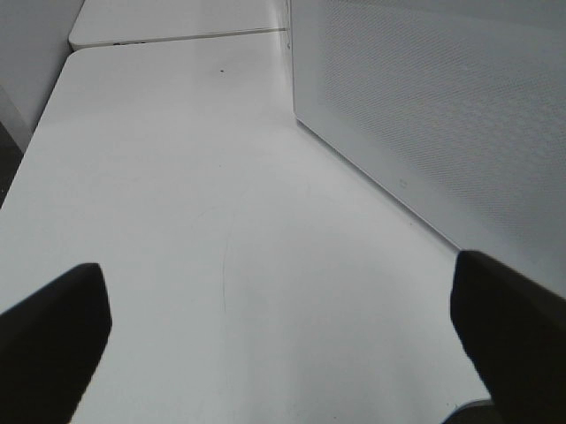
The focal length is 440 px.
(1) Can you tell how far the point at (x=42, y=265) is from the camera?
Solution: Approx. 431 millimeters
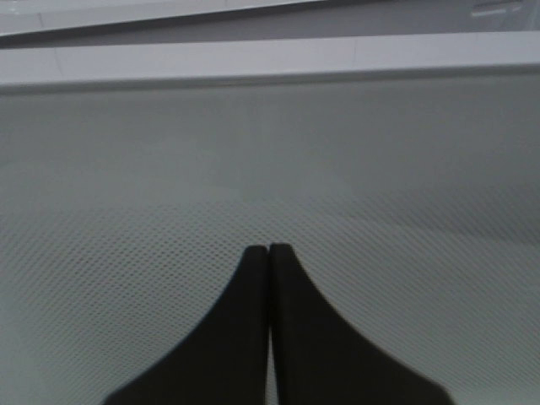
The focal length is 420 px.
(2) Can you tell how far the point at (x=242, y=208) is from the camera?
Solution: Approx. 157 millimeters
